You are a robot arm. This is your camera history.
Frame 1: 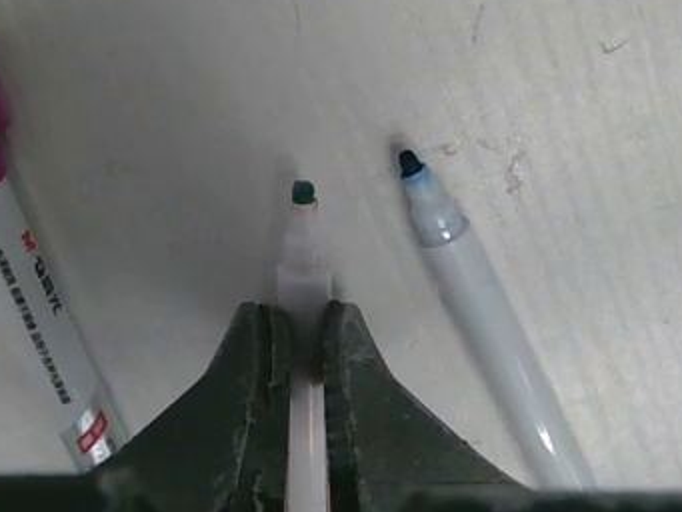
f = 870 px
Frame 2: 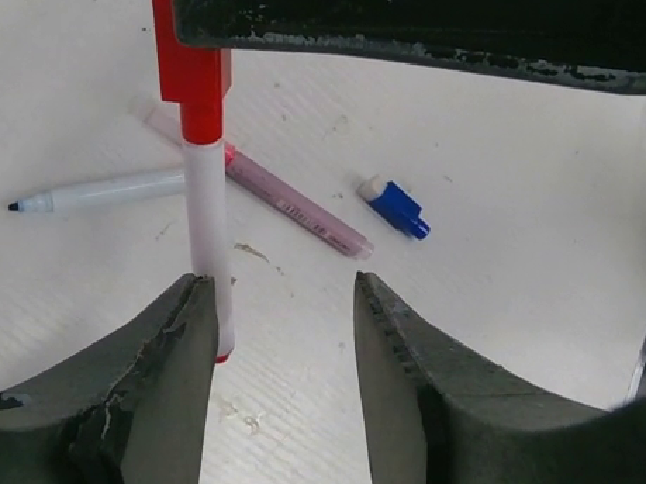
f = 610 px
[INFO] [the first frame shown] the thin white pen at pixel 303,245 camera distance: 14.5 centimetres
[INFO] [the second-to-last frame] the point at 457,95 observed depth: 13.6 centimetres
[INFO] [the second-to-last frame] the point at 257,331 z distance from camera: 12.3 centimetres
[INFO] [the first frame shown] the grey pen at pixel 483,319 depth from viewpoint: 15.2 centimetres
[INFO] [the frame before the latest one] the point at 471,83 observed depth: 13.6 centimetres
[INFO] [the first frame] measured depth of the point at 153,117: 13.6 centimetres
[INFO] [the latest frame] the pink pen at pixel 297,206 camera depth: 28.4 centimetres
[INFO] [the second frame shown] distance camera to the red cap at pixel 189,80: 11.7 centimetres
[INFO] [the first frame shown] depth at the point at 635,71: 13.6 centimetres
